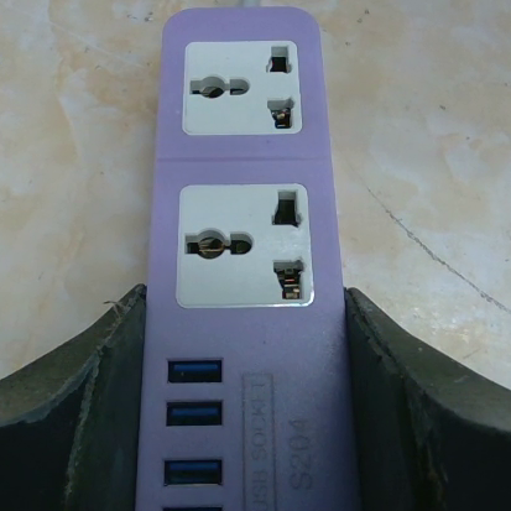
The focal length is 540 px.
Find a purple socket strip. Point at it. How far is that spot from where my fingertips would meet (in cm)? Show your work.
Where the fingertips would meet: pixel (248, 302), depth ≈ 14.9 cm
Purple socket strip: pixel (277, 446), depth ≈ 11.7 cm
Forward = object depth - fingertip depth = 11.7 - 14.9 = -3.2 cm
Right of the fingertips ≈ 0.6 cm
Down from the fingertips ≈ 2.7 cm
Straight-line distance = √(forward² + right² + down²) = √((-3.2)² + 0.6² + 2.7²) = 4.2 cm
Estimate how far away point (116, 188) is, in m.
0.177
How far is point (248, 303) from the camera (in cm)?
12.9
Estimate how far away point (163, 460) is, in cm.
11.6
